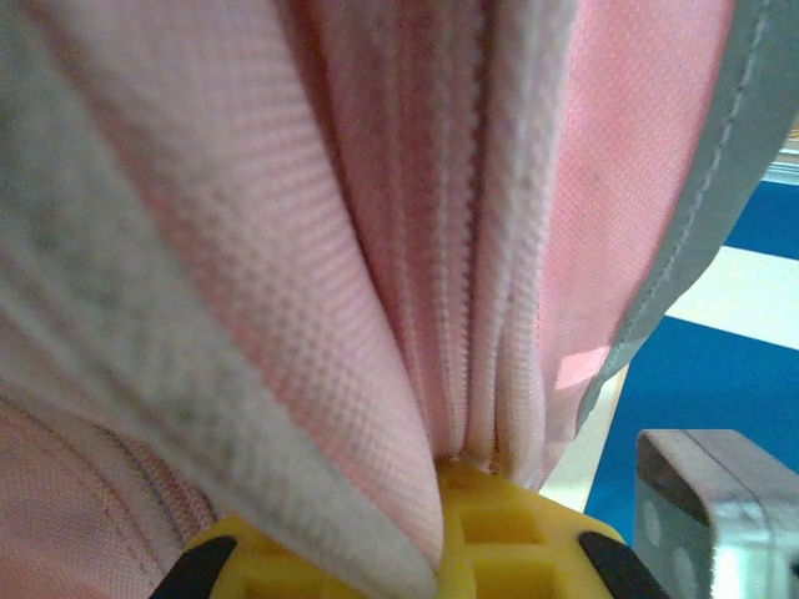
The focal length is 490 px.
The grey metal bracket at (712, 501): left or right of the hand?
right
